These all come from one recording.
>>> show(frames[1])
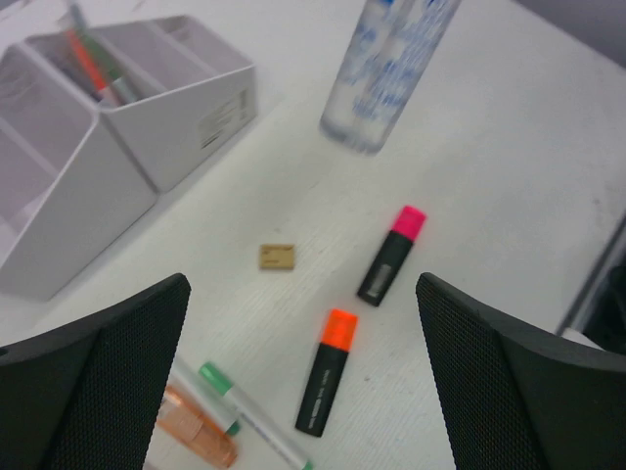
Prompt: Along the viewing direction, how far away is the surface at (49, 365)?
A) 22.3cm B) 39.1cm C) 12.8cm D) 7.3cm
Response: D

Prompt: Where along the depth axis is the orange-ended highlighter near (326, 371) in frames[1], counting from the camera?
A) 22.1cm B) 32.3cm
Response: B

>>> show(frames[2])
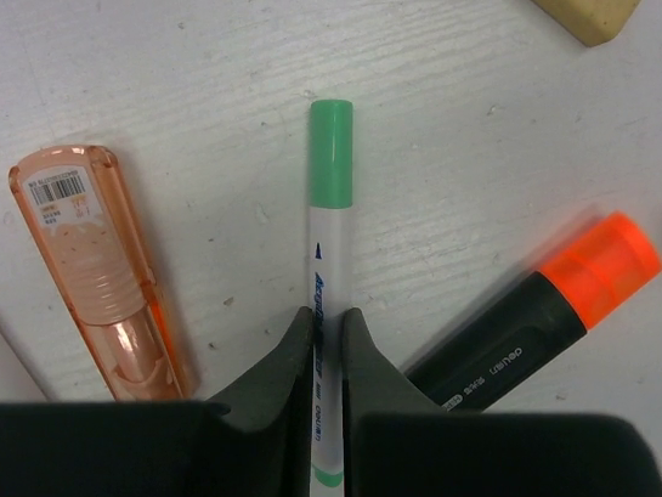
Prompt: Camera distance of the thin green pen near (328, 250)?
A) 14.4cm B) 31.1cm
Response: A

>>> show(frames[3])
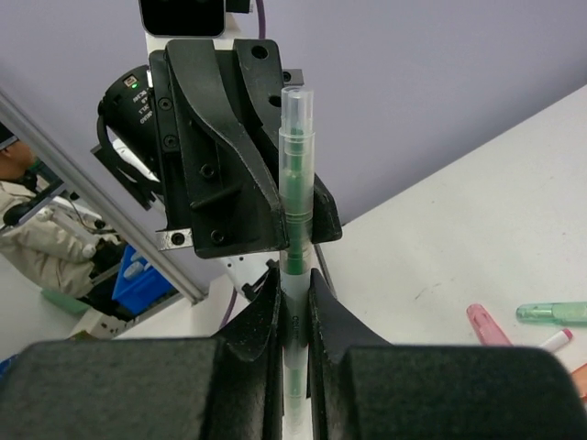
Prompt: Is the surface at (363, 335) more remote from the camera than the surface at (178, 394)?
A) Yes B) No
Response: A

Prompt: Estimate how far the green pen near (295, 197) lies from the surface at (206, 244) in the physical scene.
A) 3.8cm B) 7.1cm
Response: B

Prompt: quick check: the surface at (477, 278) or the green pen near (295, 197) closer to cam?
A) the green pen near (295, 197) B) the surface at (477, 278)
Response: A

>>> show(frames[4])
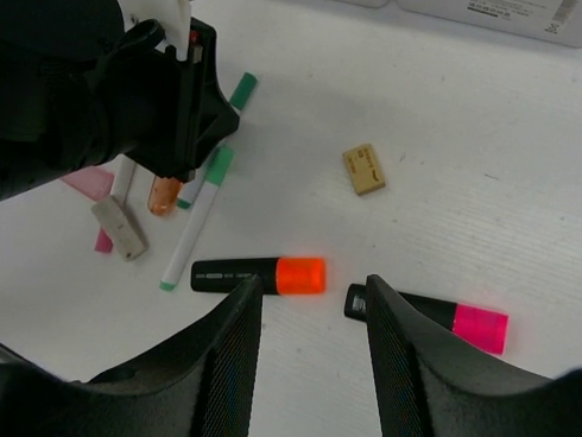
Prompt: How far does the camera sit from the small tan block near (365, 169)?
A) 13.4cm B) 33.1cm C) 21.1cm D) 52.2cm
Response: B

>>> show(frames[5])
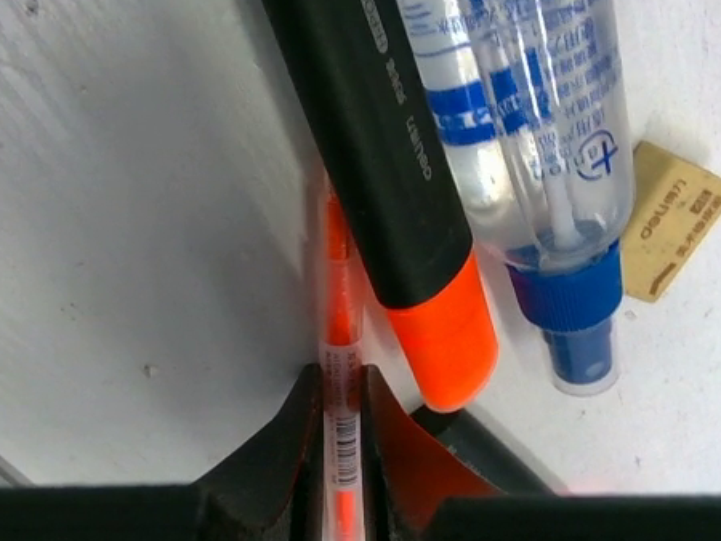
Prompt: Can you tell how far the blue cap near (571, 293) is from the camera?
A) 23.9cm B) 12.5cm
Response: B

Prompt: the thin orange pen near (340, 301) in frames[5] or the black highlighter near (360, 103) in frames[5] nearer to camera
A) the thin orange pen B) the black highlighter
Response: B

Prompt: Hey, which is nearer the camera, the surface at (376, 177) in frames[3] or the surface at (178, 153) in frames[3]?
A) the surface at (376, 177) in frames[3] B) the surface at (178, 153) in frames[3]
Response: B

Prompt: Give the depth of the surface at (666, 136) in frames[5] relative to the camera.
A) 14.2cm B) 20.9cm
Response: A

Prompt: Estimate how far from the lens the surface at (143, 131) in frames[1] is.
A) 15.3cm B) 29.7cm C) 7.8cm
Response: B

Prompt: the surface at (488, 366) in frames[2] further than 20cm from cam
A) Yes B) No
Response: B

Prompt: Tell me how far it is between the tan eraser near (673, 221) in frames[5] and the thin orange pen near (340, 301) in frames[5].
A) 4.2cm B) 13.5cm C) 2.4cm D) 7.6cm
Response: D

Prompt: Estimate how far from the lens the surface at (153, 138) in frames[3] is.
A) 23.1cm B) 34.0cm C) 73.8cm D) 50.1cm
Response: A

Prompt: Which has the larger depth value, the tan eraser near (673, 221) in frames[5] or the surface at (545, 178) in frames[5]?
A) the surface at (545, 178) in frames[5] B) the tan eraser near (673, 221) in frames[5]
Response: B

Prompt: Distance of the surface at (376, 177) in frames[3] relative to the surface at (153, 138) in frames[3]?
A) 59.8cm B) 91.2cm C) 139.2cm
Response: A

